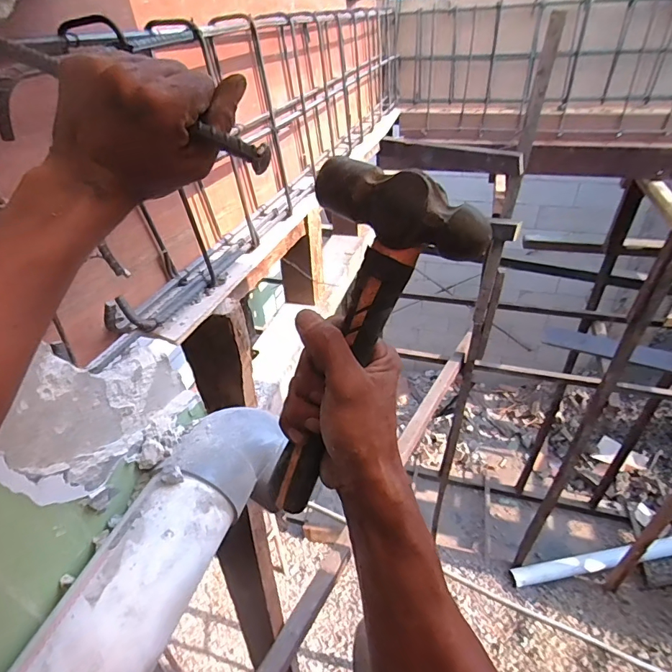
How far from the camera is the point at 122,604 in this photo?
1.320ft

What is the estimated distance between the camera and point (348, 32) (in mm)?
1345

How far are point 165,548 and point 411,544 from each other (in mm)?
282

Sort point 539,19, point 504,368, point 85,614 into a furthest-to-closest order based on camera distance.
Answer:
point 504,368, point 539,19, point 85,614

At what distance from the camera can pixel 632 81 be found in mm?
1700

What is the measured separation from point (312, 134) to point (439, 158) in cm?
57.1

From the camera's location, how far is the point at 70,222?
26.3 centimetres

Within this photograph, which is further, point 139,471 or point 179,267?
point 179,267

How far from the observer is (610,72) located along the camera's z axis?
168.0 cm

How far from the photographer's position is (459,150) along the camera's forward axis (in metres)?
1.513

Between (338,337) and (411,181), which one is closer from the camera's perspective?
(411,181)

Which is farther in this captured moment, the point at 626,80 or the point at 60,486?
the point at 626,80

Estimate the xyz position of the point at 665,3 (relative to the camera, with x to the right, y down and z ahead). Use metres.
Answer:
(1.261, -1.270, 1.653)

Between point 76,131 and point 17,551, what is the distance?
14.77 inches

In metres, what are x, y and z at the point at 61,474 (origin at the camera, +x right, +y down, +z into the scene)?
(-0.272, 0.137, 0.428)

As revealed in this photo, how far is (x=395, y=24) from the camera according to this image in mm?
1753

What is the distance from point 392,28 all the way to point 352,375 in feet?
6.482

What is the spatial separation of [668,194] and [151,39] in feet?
5.817

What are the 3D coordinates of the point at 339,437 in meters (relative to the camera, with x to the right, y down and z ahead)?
(0.003, 0.066, 0.281)

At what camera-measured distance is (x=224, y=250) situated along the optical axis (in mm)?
779

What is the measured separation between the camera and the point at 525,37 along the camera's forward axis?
167.2 cm

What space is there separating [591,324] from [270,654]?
2261mm

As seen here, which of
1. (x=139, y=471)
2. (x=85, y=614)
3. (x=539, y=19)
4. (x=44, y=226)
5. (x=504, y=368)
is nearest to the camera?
(x=44, y=226)
